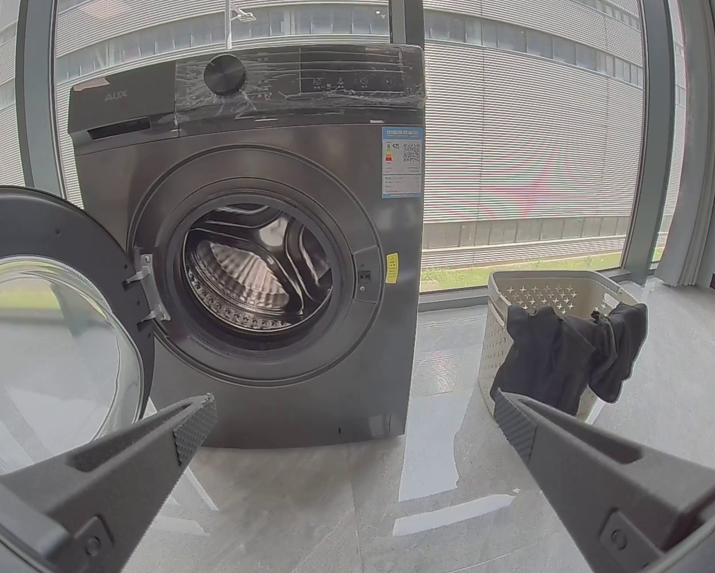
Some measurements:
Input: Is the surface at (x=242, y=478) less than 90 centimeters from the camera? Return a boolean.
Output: True
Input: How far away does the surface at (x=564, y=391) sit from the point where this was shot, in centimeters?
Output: 59.0 centimeters
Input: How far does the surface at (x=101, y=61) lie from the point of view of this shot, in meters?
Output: 0.701 meters
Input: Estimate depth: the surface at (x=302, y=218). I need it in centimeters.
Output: 44.8 centimeters
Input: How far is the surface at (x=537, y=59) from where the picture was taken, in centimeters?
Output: 91.2 centimeters
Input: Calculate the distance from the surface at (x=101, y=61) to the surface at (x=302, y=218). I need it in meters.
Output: 1.191 meters
